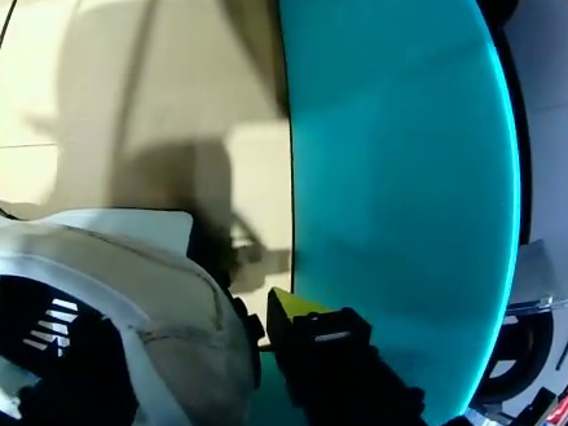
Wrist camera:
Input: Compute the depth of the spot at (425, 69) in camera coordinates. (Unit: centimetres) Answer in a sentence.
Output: Relative to the camera, the spot at (425, 69) sits at a depth of 7.5 centimetres.
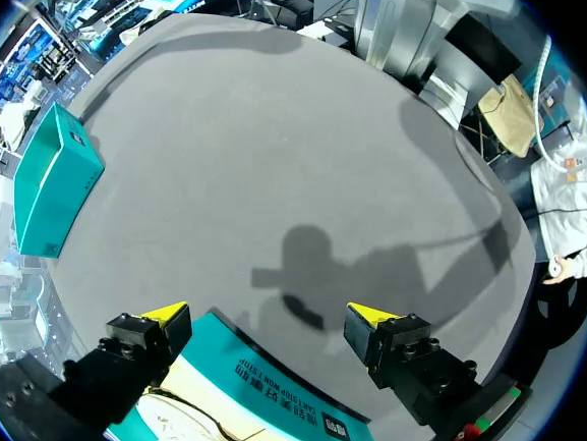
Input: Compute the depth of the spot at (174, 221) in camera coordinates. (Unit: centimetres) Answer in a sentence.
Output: Relative to the camera, the spot at (174, 221) sits at a depth of 32.3 centimetres.
